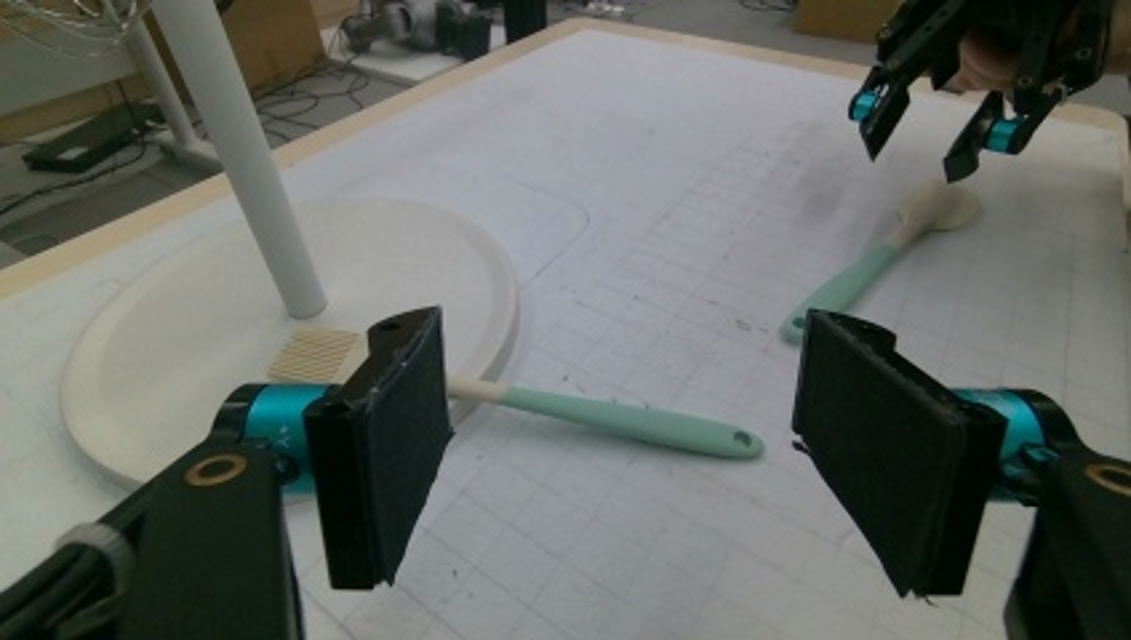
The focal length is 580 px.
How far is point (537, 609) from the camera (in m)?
0.19
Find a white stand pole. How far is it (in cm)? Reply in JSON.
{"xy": [193, 33], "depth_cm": 19.4}
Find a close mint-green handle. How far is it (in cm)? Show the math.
Location: (662, 428)
Opposite edges: (506, 396), (762, 447)
Size in the image = √((762 − 506)² + (447 − 396)²) = 261 px
Real size ≈ 10.5 cm
Distance from the camera = focal length × real size / size in the image = 580 × 10.5 / 261 = 23.3 cm
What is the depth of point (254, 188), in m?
0.23
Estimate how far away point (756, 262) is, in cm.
32.9
